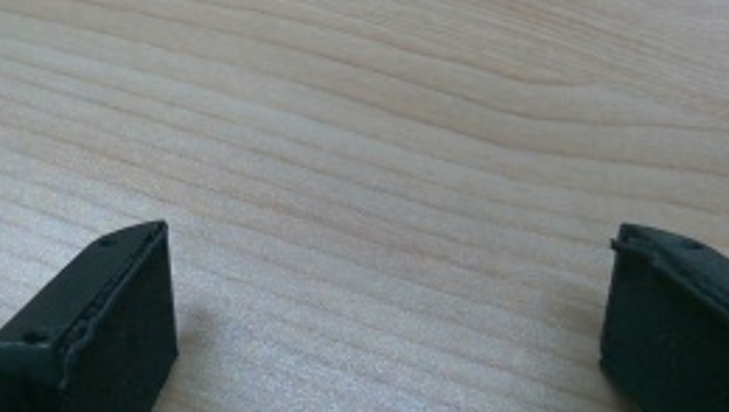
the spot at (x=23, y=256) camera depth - 109 mm
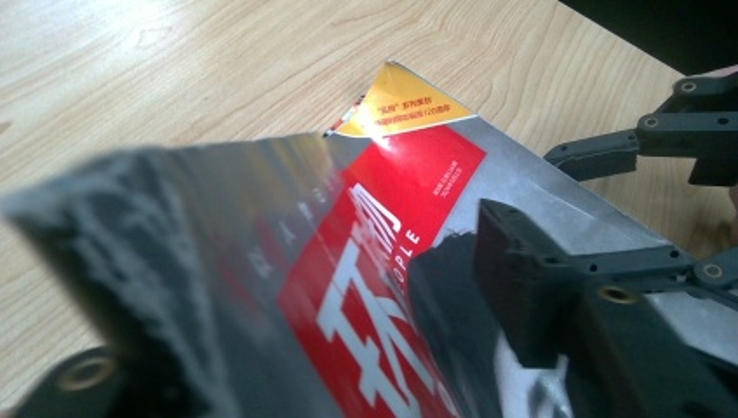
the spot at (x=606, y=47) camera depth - 274 mm
